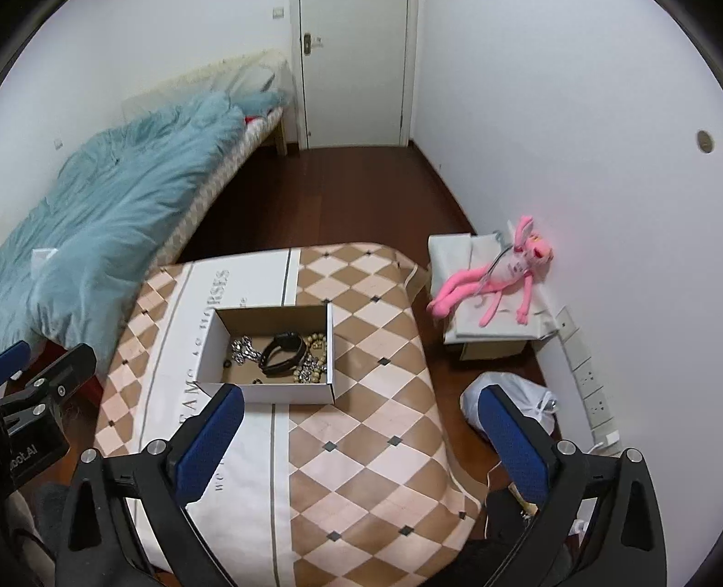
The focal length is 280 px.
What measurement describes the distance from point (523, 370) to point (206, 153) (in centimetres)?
131.4

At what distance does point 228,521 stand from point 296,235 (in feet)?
4.05

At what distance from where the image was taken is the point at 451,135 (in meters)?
1.33

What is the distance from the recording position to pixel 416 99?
182.3 centimetres

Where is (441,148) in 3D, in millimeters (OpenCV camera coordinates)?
(488, -896, 1525)

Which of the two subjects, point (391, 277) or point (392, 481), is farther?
point (391, 277)

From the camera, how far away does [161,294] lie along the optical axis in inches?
18.97

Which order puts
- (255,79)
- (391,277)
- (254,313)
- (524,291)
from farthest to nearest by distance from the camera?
1. (255,79)
2. (524,291)
3. (391,277)
4. (254,313)

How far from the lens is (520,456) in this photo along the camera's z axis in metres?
0.07

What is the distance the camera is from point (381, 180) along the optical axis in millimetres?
1725

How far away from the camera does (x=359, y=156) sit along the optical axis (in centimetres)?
201.7

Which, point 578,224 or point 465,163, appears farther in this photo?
point 465,163

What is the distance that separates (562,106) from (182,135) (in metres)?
1.43

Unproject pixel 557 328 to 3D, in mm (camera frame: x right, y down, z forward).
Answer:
(569, 96, 672)

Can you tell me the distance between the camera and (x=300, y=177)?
1.76m

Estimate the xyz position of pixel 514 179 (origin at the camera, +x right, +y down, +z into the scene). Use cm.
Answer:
(53.9, -40.8, 83.7)

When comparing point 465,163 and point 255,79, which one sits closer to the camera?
point 465,163

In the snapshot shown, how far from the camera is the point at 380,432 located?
0.33m

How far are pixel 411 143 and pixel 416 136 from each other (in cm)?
15.5

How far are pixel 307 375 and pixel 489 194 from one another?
1.05 m

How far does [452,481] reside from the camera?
1.023 ft

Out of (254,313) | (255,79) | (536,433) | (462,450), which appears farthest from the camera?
(255,79)

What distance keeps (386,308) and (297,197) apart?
132.5cm
